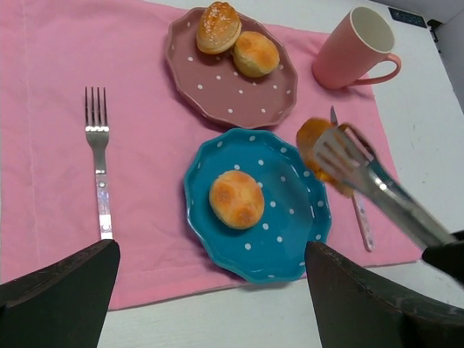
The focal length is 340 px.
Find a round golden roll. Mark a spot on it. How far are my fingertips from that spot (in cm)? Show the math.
Where the fingertips would meet: pixel (210, 247), depth: about 14.9 cm
Round golden roll: pixel (235, 194), depth: about 37.5 cm
Ahead = object depth - fingertip depth = 37.5 - 14.9 = 22.6 cm
Right of the fingertips: about 2.0 cm
Down from the fingertips: about -3.2 cm
Total distance = sqrt(ahead^2 + right^2 + down^2) = sqrt(22.6^2 + 2.0^2 + (-3.2)^2) = 22.9 cm
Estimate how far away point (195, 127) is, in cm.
43.0
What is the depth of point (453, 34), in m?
0.764
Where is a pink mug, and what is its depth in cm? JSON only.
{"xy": [360, 44], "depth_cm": 46.0}
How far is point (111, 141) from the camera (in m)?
0.383
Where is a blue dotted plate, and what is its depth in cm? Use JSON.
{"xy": [265, 253], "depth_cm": 40.8}
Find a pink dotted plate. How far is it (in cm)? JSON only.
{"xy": [234, 100], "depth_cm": 46.2}
